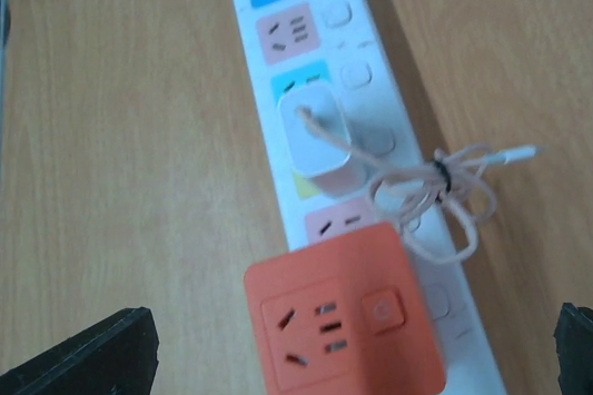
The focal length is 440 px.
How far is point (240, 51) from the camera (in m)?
0.296
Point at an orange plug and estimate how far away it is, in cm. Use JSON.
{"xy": [346, 342], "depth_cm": 14.4}
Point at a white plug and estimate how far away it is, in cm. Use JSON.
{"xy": [328, 166], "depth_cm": 18.3}
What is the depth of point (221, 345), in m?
0.242
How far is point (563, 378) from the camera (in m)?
0.091
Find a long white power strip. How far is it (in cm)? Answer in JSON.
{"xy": [306, 25], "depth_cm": 25.5}
